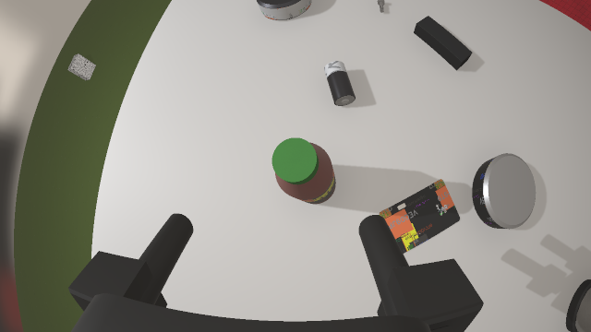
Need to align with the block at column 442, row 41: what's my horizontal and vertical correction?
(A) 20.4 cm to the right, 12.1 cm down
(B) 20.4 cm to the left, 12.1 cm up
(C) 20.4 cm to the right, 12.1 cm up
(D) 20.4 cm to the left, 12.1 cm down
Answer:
C
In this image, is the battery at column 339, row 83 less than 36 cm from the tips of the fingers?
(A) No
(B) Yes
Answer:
B
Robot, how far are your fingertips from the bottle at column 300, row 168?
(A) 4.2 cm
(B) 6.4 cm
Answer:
B
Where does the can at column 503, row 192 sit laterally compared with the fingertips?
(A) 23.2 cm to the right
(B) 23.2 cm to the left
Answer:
A
